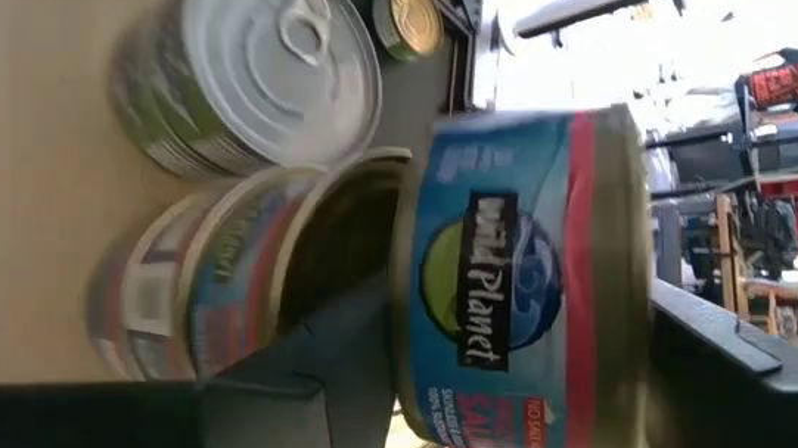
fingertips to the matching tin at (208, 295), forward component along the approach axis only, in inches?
0.2 in
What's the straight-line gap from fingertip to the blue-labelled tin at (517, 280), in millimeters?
31 mm
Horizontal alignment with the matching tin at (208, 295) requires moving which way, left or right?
left
